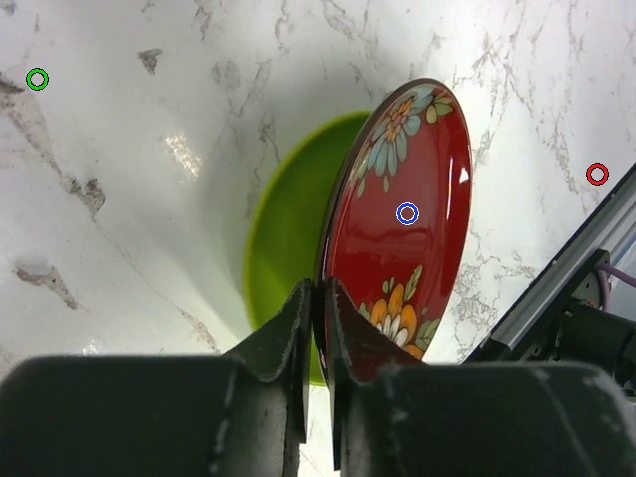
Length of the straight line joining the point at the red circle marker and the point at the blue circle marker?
307 millimeters
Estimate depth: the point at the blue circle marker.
198 millimeters
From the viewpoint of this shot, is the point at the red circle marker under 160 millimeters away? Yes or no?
No
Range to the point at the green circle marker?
135 millimeters
